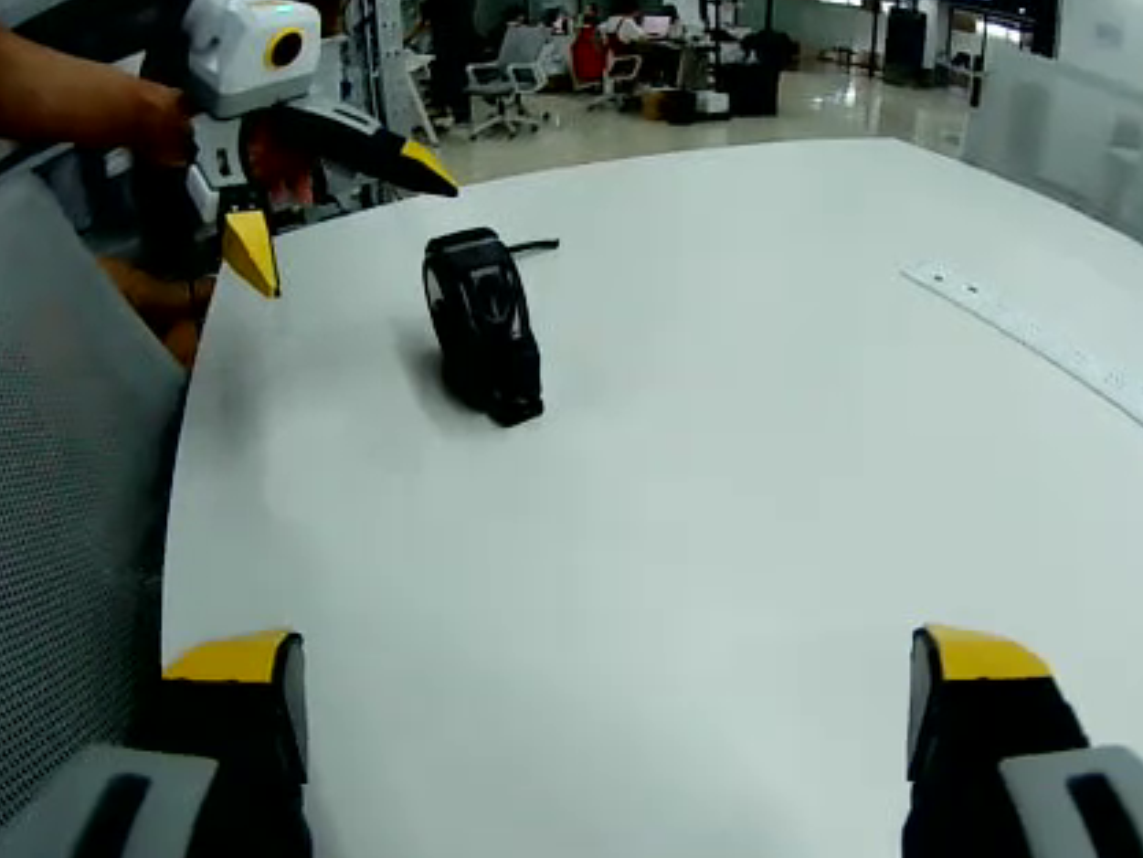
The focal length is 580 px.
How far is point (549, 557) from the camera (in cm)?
23.5
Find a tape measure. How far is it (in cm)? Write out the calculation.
Pixel: (483, 319)
Edge pixels: (476, 407), (490, 232)
Span in the image = √((490 - 476)² + (407 - 232)²) = 176 px
Physical span ≈ 9.6 cm
Distance from the camera = focal length × physical span / span in the image = 580 × 9.6 / 176 = 31.6 cm
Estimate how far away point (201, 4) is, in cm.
21.3
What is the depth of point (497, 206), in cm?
60.6
